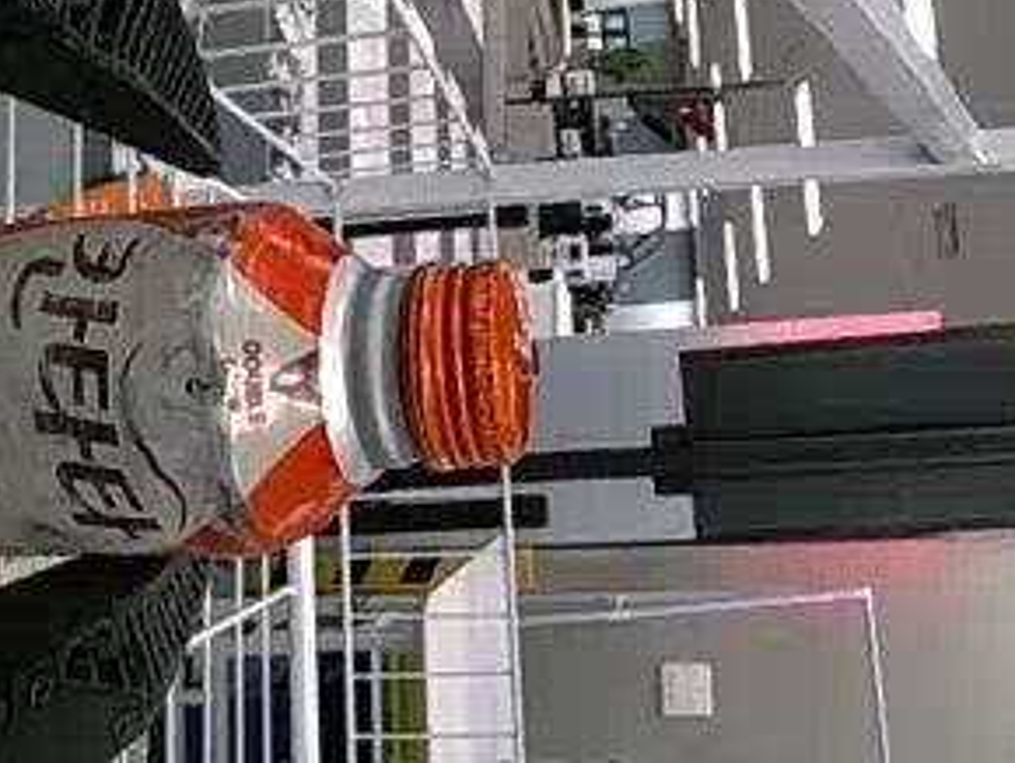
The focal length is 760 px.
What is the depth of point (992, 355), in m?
1.200
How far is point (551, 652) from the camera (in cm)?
193.2
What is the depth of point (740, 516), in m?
1.251
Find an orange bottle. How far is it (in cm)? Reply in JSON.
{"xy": [162, 372], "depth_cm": 11.4}
